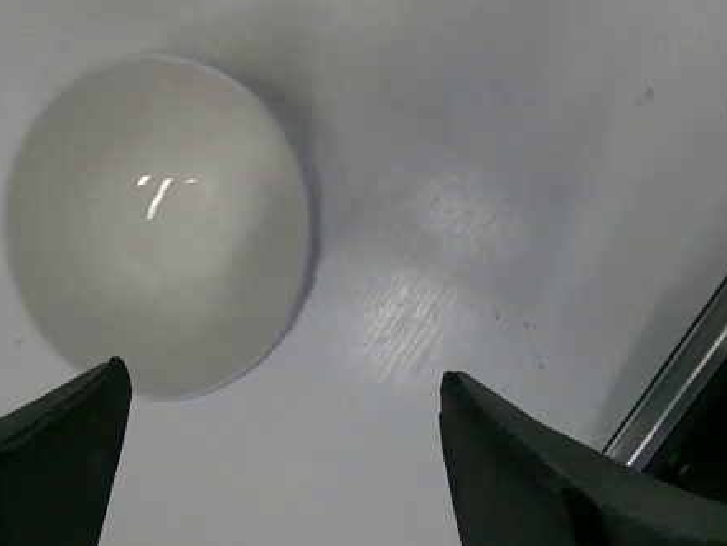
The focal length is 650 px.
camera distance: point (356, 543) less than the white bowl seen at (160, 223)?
No.
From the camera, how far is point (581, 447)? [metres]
It's about 0.100 metres away.
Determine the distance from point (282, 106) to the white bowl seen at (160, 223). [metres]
roughly 0.076 metres
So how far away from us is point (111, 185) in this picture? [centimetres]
25.3 centimetres, roughly.
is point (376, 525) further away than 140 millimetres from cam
Yes.
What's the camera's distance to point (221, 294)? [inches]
Maybe 10.9 inches.
